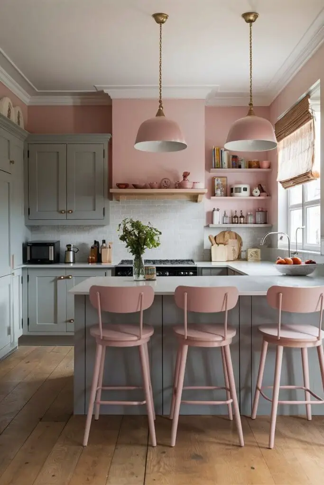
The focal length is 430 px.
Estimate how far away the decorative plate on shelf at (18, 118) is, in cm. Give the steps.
Opposite edges: (18, 106), (19, 127)
True size ≈ 24.4 cm
Apparent size = √((19 - 18)² + (127 - 106)²) = 21 px
Depth = focal length · true size / apparent size = 430 · 24.4 / 21 = 499.6 cm
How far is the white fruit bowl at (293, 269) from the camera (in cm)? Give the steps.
Opposite edges: (275, 267), (316, 267)
True size ≈ 34.2 cm
Apparent size = 316 - 275 = 41 px
Depth = focal length · true size / apparent size = 430 · 34.2 / 41 = 358.7 cm
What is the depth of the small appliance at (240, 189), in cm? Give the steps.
Opposite edges: (230, 190), (250, 190)
True size ≈ 24.9 cm
Apparent size = 250 - 230 = 20 px
Depth = focal length · true size / apparent size = 430 · 24.9 / 20 = 535.4 cm
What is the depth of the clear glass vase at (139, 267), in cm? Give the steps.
Opposite edges: (138, 256), (138, 281)
True size ≈ 19.5 cm
Apparent size = 281 - 256 = 25 px
Depth = focal length · true size / apparent size = 430 · 19.5 / 25 = 335.4 cm
